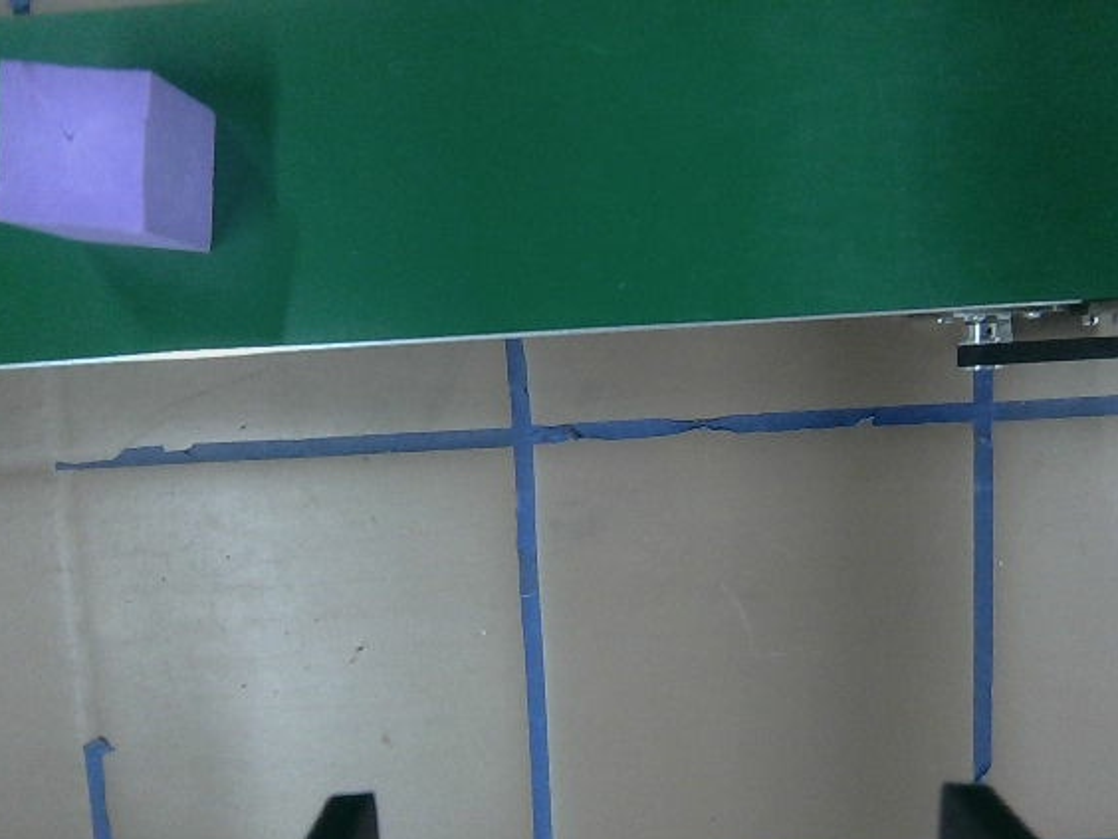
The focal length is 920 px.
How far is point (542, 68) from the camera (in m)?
0.393
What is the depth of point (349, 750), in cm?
50.9
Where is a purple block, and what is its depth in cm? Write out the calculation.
Location: (108, 149)
Opposite edges: (98, 240), (111, 70)
Size in the image = sqrt((111 - 98)^2 + (240 - 70)^2) = 170 px
Actual size ≈ 6.6 cm
Depth = focal length * actual size / size in the image = 920 * 6.6 / 170 = 35.7 cm
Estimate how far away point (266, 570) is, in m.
0.498
